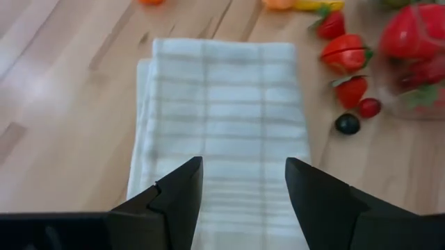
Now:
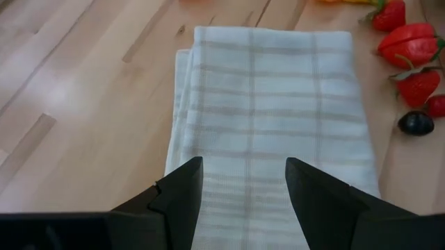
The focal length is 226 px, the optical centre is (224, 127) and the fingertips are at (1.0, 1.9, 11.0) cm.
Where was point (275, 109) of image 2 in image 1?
[226, 115]
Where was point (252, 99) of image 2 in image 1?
[205, 107]
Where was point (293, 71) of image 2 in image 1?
[242, 80]
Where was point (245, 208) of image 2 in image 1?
[201, 204]
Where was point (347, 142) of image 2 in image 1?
[287, 143]
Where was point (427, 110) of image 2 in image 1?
[358, 112]
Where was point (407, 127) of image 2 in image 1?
[340, 128]
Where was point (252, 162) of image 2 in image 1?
[205, 163]
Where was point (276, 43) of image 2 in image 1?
[227, 54]
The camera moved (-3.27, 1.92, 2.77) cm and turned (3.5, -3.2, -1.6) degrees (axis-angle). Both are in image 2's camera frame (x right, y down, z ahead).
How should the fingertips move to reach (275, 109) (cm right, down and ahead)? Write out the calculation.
Match in image 1: (226, 115)
Lens distortion: small
Without the rotation = (226, 115) rotated by (-3.5, 3.2, 1.6) degrees = (239, 129)
Parallax in x = 239 − 275 = -36 px
Pixels from centre = 239 − 224 = 15 px
Depth = (focal length × move right − pixels from centre × move ahead) ÷ parallax = (226 × (-3.27) − 15 × 2.77) ÷ (-36) = (-739.02 − 41.55) ÷ (-36) = -780.57 ÷ (-36) = 21.7 cm
Right of the camera = (x − centre x) × depth ÷ focal length = (275 − 224) × 21.7 ÷ 226 = 4.9 cm
Down from the camera = (y − centre y) × depth ÷ focal length = (109 − 127) × 21.7 ÷ 226 = -1.7 cm
Offset = (right, down, depth) − fingertips = (4.9, -1.7, 21.7) − (1.0, 1.9, 11.0) = (3.9, -3.6, 10.7) cm
Between the fingers? no
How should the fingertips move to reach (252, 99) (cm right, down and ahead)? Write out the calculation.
Match in image 1: (205, 107)
Lens distortion: small
Without the rotation = (205, 107) rotated by (-3.5, 3.2, 1.6) degrees = (218, 121)
Parallax in x = 218 − 252 = -34 px
Pixels from centre = 218 − 224 = -6 px
Depth = (focal length × move right − pixels from centre × move ahead) ÷ parallax = (226 × (-3.27) − (-6) × 2.77) ÷ (-34) = (-739.02 − (-16.62)) ÷ (-34) = -722.4 ÷ (-34) = 21.2 cm
Right of the camera = (x − centre x) × depth ÷ focal length = (252 − 224) × 21.2 ÷ 226 = 2.6 cm
Down from the camera = (y − centre y) × depth ÷ focal length = (99 − 127) × 21.2 ÷ 226 = -2.6 cm
Offset = (right, down, depth) − fingertips = (2.6, -2.6, 21.2) − (1.0, 1.9, 11.0) = (1.6, -4.5, 10.2) cm
Between the fingers? no
